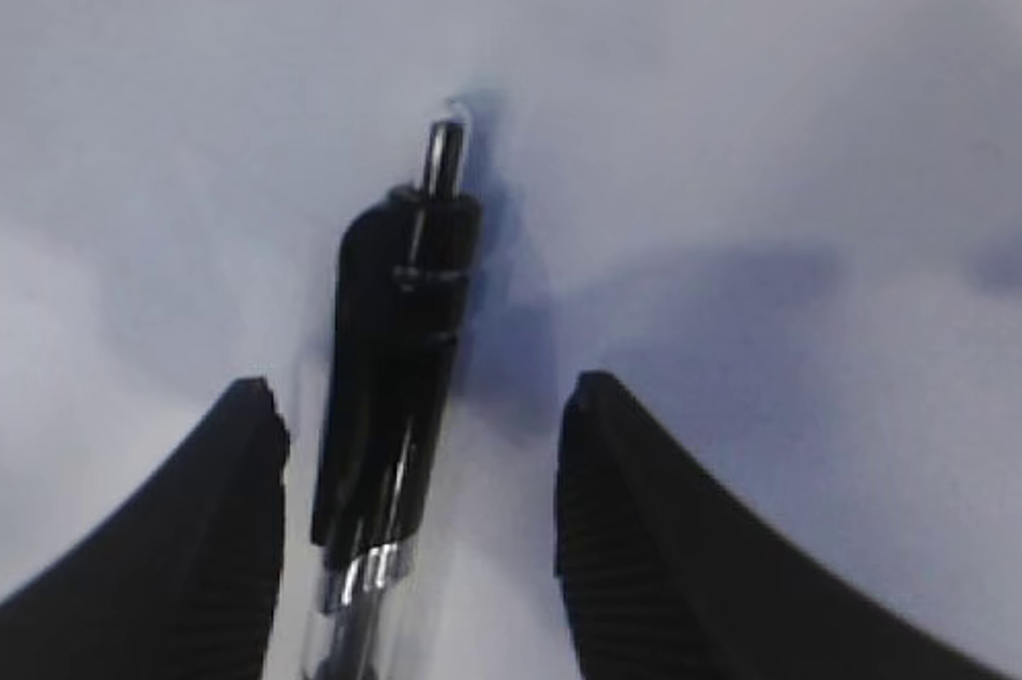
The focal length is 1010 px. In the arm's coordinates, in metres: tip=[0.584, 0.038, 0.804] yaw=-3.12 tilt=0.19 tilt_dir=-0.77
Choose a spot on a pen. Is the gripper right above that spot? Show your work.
Pen: at (408, 251)
Going straight down, the gripper lands at: (413, 403)
Error right in the picture ~ -0.002 m
Error up in the picture ~ 0.019 m
Picture right, in the arm's axes = (cos(yaw), sin(yaw)) = (cos(-3.12), sin(-3.12)) = (-1.000, -0.022)
Picture up, in the arm's axes = (-sin(yaw), cos(yaw)) = (0.022, -1.000)
Move = error right * picture right + error up * picture up = -0.002 * (-1.000, -0.022) + 0.019 * (0.022, -1.000) = (0.002, -0.019) m
New position = tip + move = (0.584, 0.038) + (0.002, -0.019) = (0.586, 0.019) m
Length of the move = sqrt(0.002**2 + (-0.019)**2) = 0.019 m
Lined up (within 0.02 m)? 0.019 < 0.02, so yes
